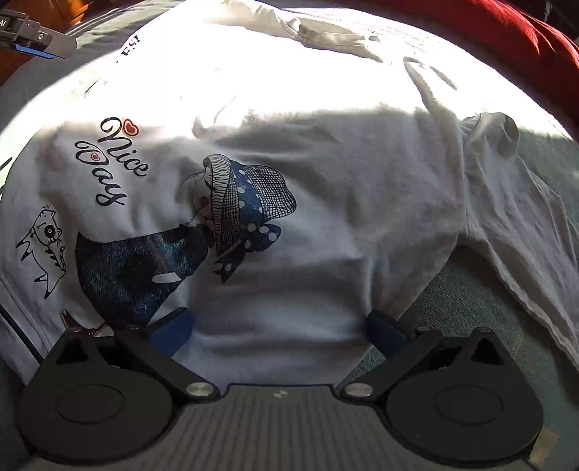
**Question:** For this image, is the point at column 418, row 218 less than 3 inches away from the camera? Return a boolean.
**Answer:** false

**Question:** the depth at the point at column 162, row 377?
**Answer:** 2.4 inches

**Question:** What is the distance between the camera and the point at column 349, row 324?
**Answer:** 5.3 inches

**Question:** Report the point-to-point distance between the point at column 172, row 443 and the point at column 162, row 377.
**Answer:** 1.0 inches

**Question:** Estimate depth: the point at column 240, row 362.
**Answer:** 5.1 inches

